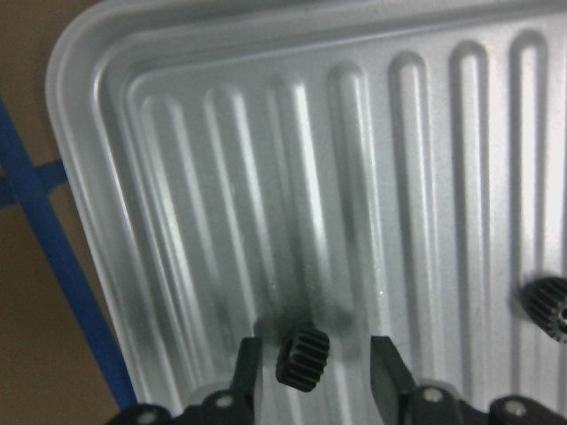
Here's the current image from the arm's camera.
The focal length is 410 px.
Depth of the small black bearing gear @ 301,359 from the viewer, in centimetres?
14.6 centimetres

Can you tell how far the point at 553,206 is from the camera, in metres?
0.151 metres

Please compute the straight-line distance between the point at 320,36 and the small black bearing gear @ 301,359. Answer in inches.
4.3 inches

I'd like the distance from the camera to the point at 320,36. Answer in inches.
5.1 inches

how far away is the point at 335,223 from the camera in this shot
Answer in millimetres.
148 millimetres

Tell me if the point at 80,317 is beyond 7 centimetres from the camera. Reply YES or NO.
YES

